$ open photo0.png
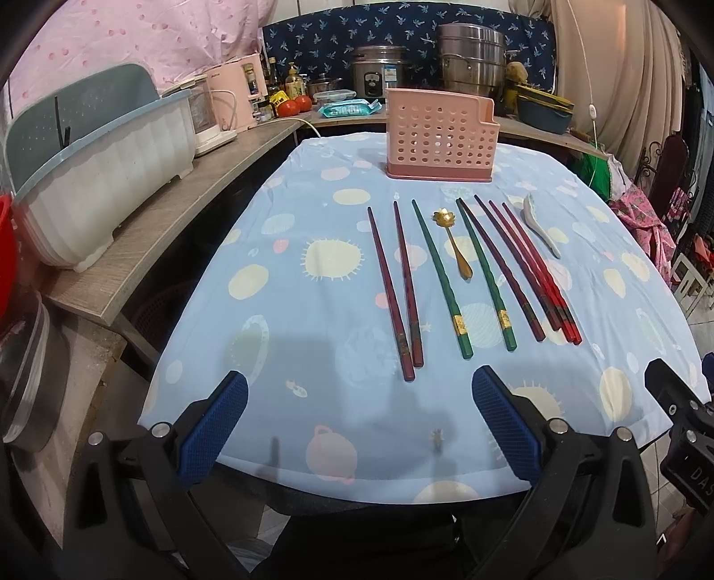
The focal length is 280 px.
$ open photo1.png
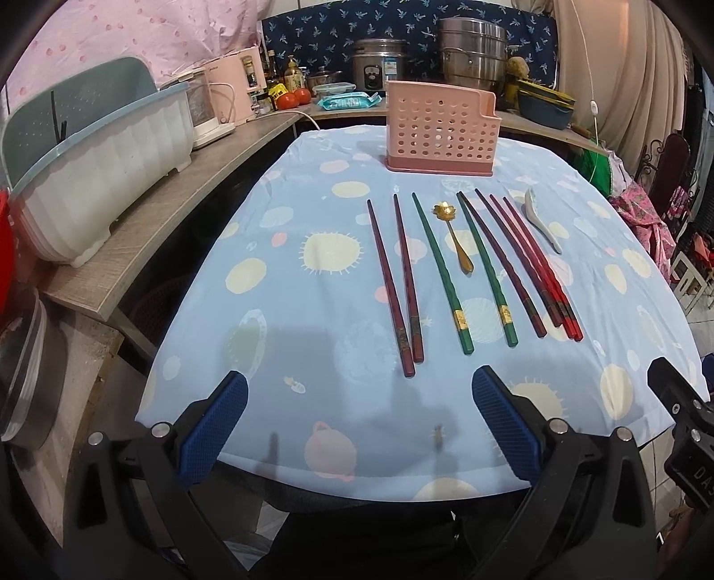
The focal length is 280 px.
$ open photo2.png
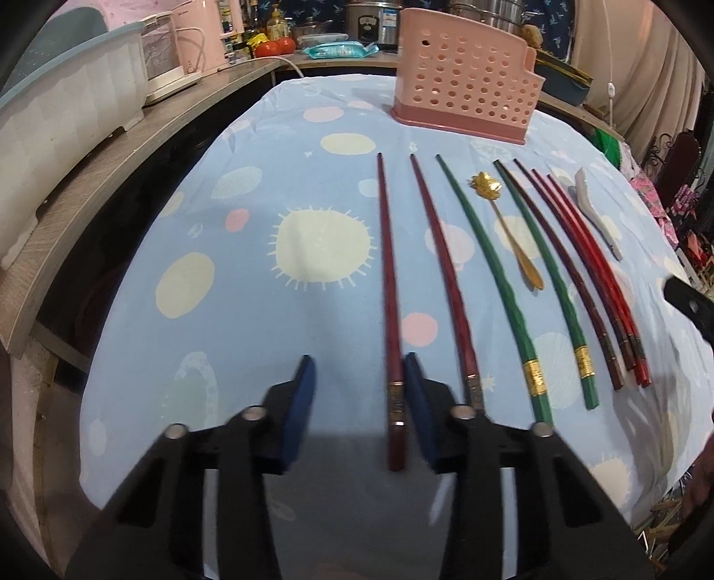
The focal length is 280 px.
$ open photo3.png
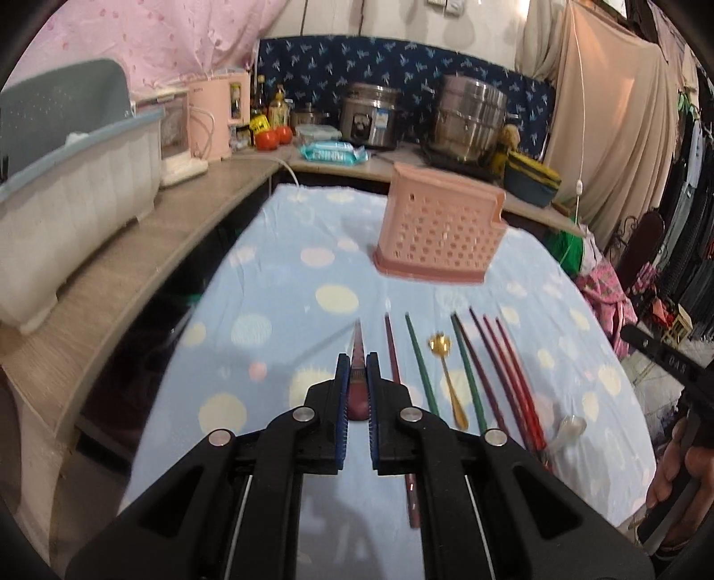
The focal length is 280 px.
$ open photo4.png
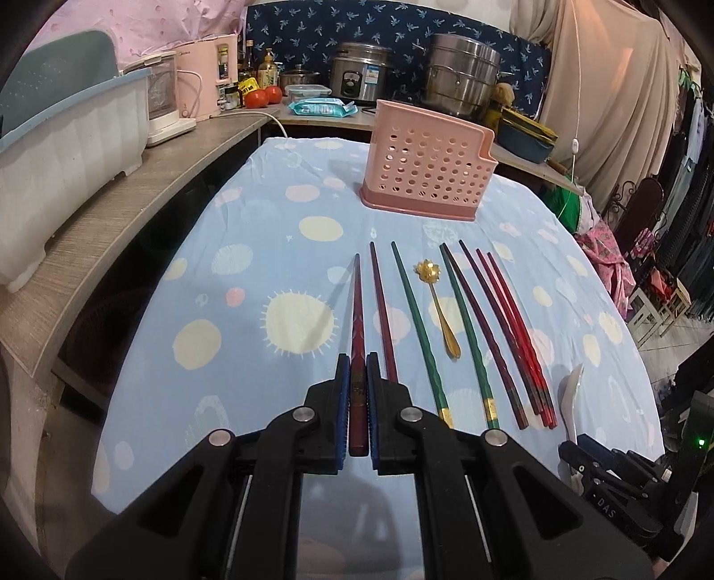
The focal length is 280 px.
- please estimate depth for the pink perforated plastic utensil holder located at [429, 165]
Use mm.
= 330
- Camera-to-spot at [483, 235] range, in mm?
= 376
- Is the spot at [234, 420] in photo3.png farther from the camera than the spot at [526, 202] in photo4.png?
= no
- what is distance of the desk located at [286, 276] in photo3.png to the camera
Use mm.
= 356
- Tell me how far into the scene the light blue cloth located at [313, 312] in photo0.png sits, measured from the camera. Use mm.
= 243
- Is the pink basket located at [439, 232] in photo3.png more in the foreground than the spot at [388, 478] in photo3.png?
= no
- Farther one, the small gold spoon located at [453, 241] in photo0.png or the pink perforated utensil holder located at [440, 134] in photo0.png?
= pink perforated utensil holder
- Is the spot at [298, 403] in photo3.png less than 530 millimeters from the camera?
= yes
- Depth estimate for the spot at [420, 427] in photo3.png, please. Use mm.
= 69
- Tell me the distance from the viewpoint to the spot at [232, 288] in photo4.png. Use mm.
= 245
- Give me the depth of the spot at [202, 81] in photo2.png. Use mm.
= 396
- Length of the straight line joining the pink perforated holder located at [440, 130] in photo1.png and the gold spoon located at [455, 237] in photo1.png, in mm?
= 192
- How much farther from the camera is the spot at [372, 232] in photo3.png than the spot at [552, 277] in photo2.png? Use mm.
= 324
